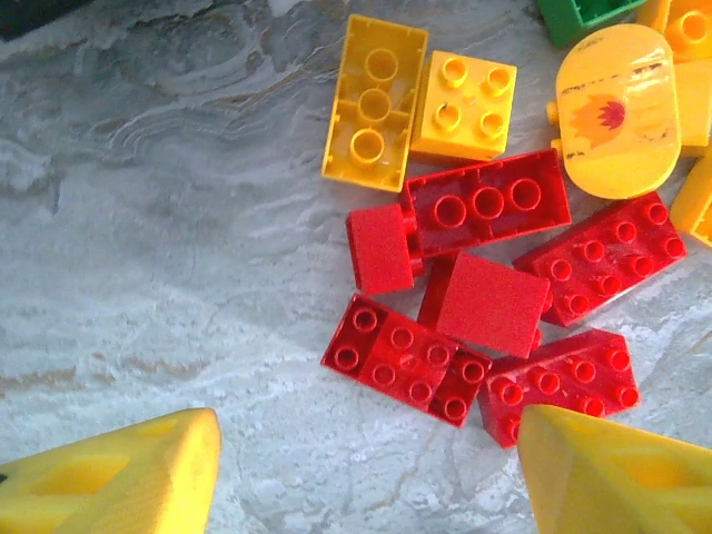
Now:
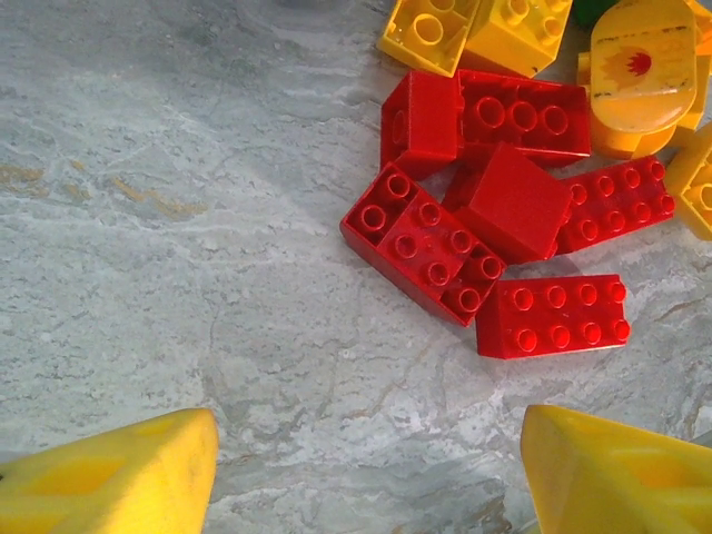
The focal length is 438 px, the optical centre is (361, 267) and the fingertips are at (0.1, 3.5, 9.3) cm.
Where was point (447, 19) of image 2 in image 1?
[386, 124]
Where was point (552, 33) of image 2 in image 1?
[493, 130]
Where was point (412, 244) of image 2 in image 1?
[389, 371]
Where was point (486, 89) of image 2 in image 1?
[441, 188]
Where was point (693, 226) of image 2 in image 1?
out of view
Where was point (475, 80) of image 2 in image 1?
[426, 184]
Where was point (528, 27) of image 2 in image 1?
[466, 128]
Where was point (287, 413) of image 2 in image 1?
[316, 515]
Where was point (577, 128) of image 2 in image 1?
[553, 195]
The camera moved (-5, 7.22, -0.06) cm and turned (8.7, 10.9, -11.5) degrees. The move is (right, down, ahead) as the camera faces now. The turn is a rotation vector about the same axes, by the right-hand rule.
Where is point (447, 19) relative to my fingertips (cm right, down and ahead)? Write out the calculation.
Same point in image 1: (386, 124)
Lens distortion: small
Without the rotation = (386, 124) rotated by (-8.7, -10.9, 11.5) degrees = (324, 194)
Disparity in y = 194 - 19 = 175 px
Pixels from centre = 194 - 267 = -73 px
Depth = (focal length * move down - pixels from centre * move ahead) / disparity = (438 * 7.22 - (-73) * (-0.06)) / 175 = (3162.36 - 4.38) / 175 = 3157.98 / 175 = 18.0 cm
Right of the camera ~ 3.6 cm
Down from the camera ~ -10.3 cm
Offset = (right, down, depth) - fingertips = (3.6, -10.3, 18.0) - (0.1, 3.5, 9.3) = (3.5, -13.8, 8.7) cm
Between the fingers? no
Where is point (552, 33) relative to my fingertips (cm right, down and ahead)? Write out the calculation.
Same point in image 1: (493, 130)
Lens distortion: small
Without the rotation = (493, 130) rotated by (-8.7, -10.9, 11.5) degrees = (420, 223)
Disparity in y = 223 - 33 = 190 px
Pixels from centre = 223 - 267 = -44 px
Depth = (focal length * move down - pixels from centre * move ahead) / disparity = (438 * 7.22 - (-44) * (-0.06)) / 190 = (3162.36 - 2.64) / 190 = 3159.72 / 190 = 16.6 cm
Right of the camera = (x - centre x) * depth / focal length = (552 - 361) * 16.6 / 438 = 7.2 cm
Down from the camera = (y - centre y) * depth / focal length = (33 - 267) * 16.6 / 438 = -8.9 cm
Offset = (right, down, depth) - fingertips = (7.2, -8.9, 16.6) - (0.1, 3.5, 9.3) = (7.1, -12.4, 7.3) cm
Between the fingers? no
